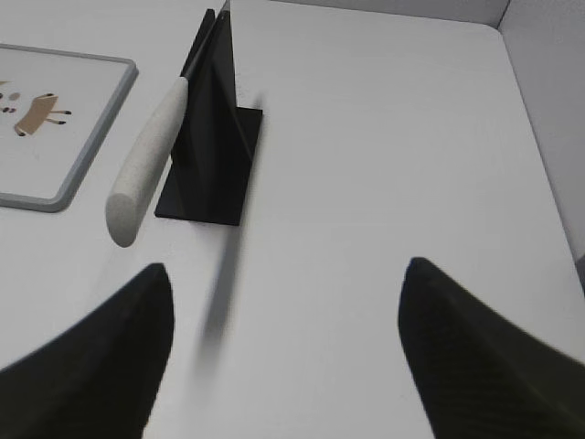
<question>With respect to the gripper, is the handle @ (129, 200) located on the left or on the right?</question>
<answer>left</answer>
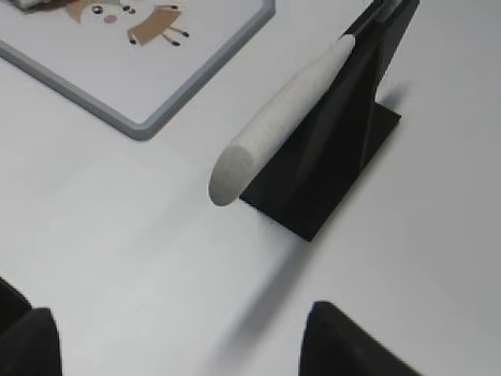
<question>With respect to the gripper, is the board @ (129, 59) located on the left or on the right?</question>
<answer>left</answer>
